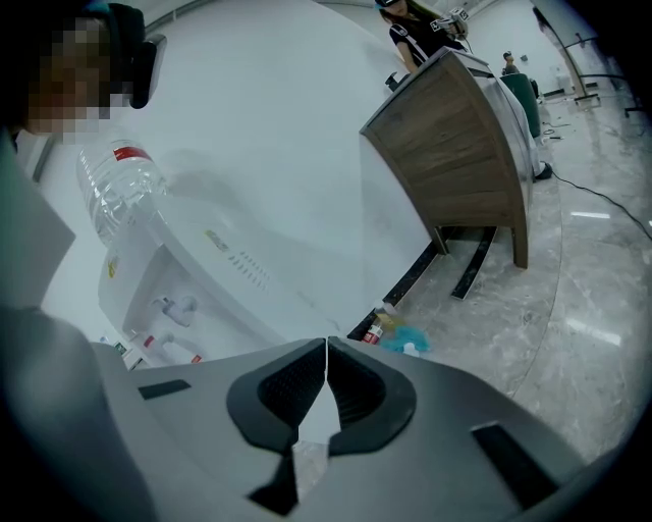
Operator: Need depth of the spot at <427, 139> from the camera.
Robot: 38 cm
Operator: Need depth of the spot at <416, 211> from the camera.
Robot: 68 cm
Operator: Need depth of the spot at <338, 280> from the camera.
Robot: 63 cm
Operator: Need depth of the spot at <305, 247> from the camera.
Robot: 57 cm
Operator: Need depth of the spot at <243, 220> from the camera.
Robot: 50 cm
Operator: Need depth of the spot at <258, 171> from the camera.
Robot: 48 cm
